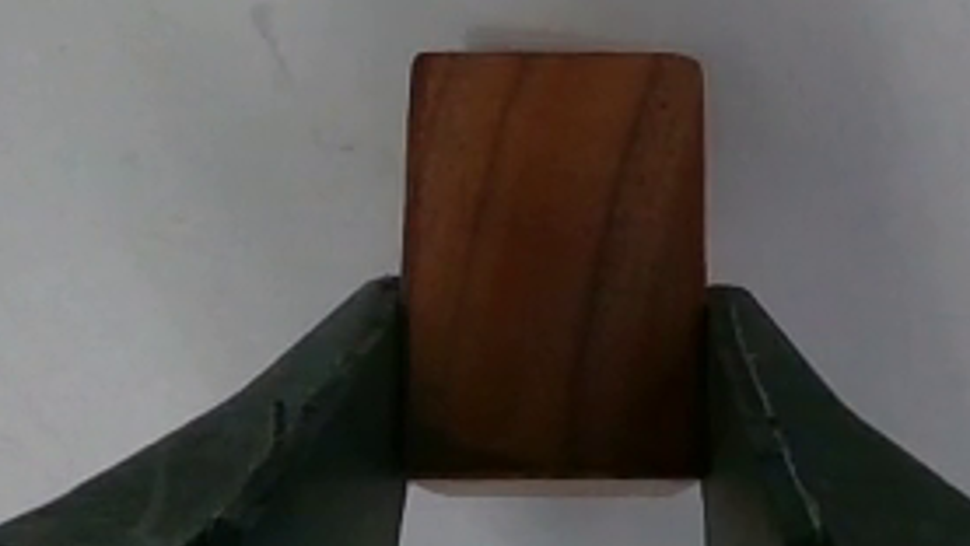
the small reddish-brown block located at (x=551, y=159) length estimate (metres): 0.04
